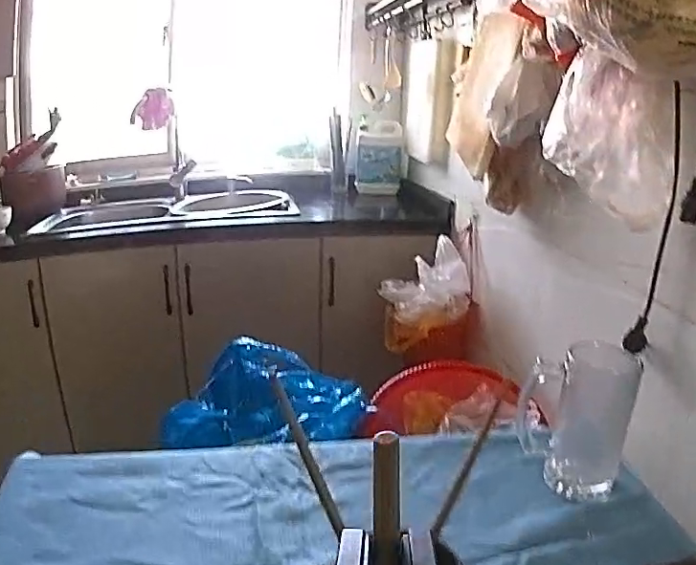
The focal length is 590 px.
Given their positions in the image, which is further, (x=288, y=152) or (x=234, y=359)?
(x=288, y=152)

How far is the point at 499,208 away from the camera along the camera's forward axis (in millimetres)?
1141

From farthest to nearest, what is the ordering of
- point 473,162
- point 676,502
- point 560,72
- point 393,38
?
point 393,38 > point 473,162 > point 560,72 > point 676,502

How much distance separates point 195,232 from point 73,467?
92.5cm

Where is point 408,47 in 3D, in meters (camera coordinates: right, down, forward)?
(0.181, -0.772, 1.802)

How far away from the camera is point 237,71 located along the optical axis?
6.366 ft

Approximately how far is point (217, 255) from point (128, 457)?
906 mm

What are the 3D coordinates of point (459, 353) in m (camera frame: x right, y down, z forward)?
(0.269, 0.169, 1.405)

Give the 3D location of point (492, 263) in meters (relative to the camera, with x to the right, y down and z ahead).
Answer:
(0.322, -0.048, 1.299)

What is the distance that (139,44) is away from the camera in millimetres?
1854

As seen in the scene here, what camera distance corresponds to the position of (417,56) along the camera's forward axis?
1.702 meters

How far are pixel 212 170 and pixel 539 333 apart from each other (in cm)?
128.4

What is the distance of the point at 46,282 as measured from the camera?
1.389 m

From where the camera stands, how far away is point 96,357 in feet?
4.825

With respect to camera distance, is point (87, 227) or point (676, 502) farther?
point (87, 227)

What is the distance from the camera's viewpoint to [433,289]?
1.322 meters

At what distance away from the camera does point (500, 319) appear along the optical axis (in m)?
1.256

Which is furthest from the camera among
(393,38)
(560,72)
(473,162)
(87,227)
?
(393,38)

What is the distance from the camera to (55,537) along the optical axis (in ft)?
1.526

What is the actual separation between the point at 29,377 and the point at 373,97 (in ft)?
4.344

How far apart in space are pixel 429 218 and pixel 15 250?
108.7 centimetres

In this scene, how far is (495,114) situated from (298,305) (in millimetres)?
754
